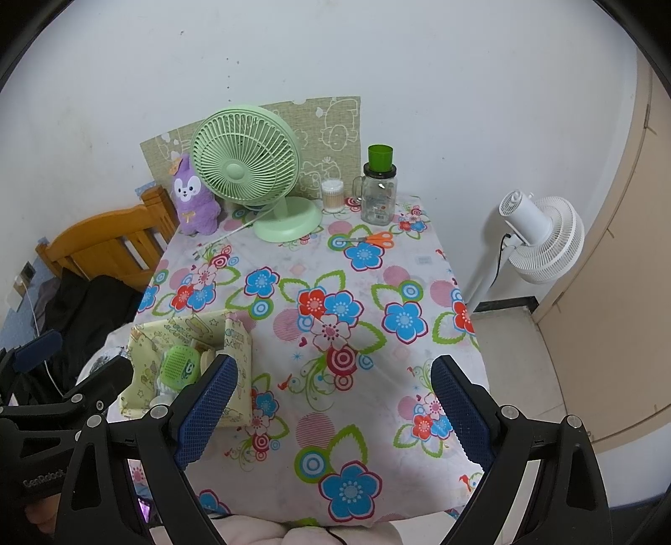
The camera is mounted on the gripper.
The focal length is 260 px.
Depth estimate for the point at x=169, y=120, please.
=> It's roughly 46.0 cm from the lens.
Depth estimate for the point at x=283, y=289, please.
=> It's roughly 49.8 cm from the lens.
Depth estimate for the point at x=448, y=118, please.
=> It's roughly 50.5 cm from the lens.
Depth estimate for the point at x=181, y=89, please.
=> It's roughly 40.4 cm from the lens.
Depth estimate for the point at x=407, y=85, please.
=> It's roughly 44.8 cm from the lens.
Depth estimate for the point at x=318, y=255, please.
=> It's roughly 54.8 cm from the lens.
